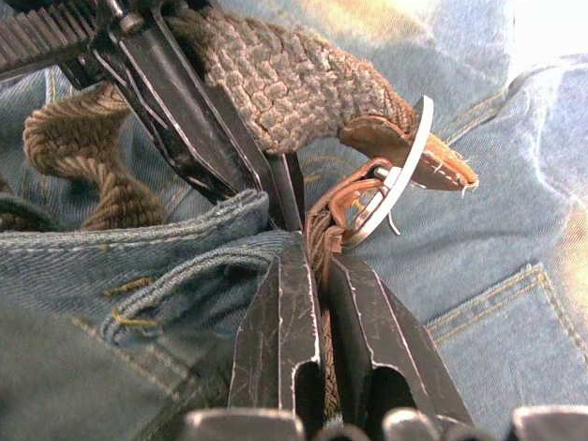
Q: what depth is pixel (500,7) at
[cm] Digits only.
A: 26.4
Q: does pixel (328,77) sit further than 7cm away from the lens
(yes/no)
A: yes
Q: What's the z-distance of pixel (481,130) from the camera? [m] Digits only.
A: 0.214
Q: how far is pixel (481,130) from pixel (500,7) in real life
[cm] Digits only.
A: 12.1
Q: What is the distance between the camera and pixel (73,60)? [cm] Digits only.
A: 10.2
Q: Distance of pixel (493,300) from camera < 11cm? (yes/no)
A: no
